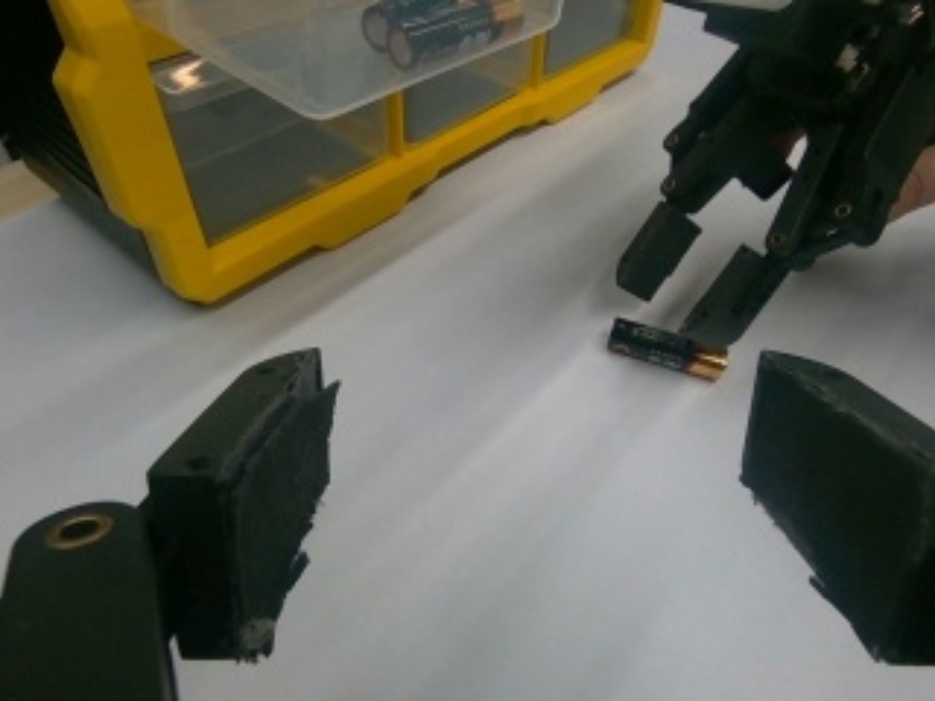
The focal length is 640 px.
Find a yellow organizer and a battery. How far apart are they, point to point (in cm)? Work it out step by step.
Yellow organizer: pixel (243, 182), depth ≈ 27.3 cm
Battery: pixel (638, 343), depth ≈ 27.1 cm
Offset across the image ≈ 18.4 cm
Depth offset = 27.3 − 27.1 = 0.2 cm
Straight-line distance = √(offset across the image² + depth offset²) = √(18.4² + 0.2²) = 18.4 cm
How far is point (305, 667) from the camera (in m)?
0.18
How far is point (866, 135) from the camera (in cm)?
20.4
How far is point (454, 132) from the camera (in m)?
0.36
